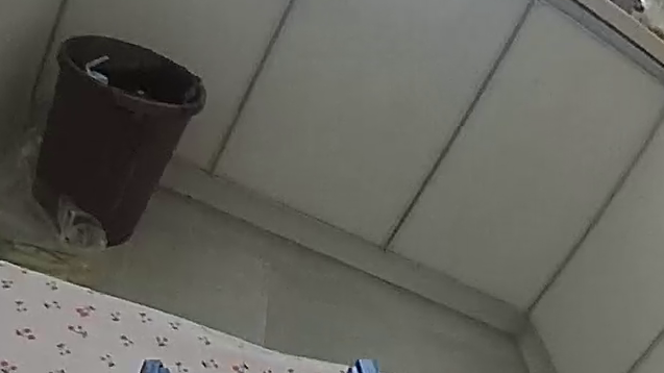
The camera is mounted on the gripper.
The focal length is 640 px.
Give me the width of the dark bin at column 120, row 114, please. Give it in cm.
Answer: 21.1
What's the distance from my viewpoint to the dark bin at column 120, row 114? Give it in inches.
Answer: 36.9
